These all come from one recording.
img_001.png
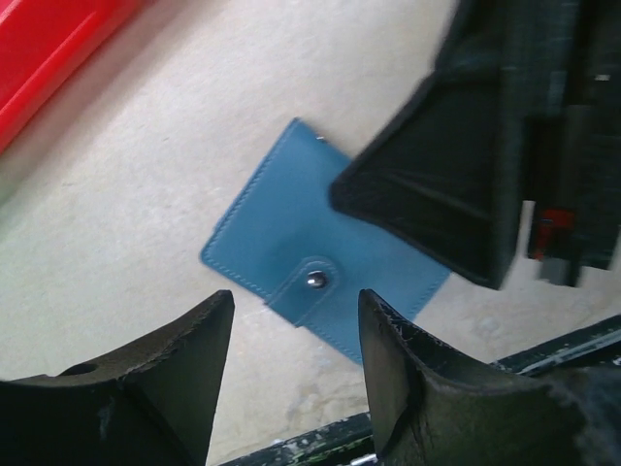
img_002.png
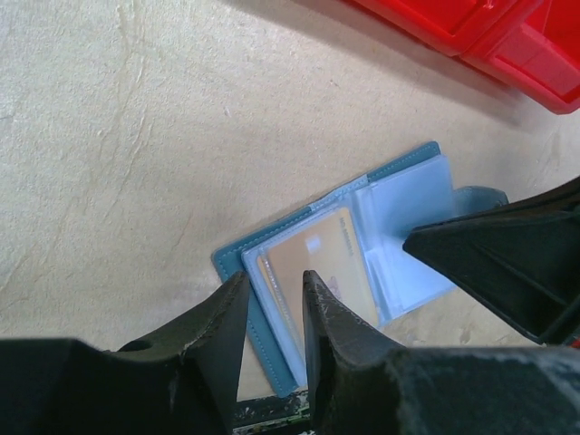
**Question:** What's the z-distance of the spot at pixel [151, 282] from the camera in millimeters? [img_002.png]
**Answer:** Looking through the camera, the spot at pixel [151, 282] is about 165 mm away.

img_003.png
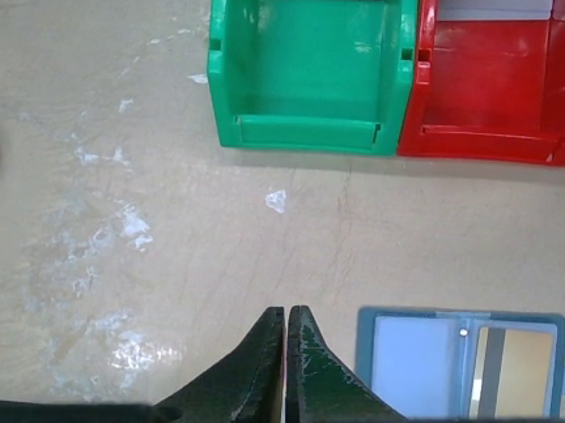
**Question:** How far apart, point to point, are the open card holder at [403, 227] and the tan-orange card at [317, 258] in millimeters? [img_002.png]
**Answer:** In the real scene, the open card holder at [403, 227] and the tan-orange card at [317, 258] are separated by 61 mm, point to point.

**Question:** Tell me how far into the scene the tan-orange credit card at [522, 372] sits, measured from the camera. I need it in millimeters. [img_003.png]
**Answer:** The tan-orange credit card at [522, 372] has a depth from the camera of 366 mm.

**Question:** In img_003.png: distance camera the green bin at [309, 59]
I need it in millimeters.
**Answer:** The green bin at [309, 59] lies at roughly 376 mm from the camera.

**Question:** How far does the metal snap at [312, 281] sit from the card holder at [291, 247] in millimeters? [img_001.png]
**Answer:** As the crow flies, the card holder at [291, 247] to the metal snap at [312, 281] is 19 mm.

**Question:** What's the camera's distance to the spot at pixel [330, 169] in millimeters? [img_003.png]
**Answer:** From where the picture was taken, the spot at pixel [330, 169] is about 379 mm away.

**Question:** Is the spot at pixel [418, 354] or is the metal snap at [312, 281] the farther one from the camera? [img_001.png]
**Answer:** Of the spot at pixel [418, 354] and the metal snap at [312, 281], the more remote from the camera is the metal snap at [312, 281].

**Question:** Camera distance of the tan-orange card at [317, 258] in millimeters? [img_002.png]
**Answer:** Along the camera's viewing axis, the tan-orange card at [317, 258] is 205 mm out.

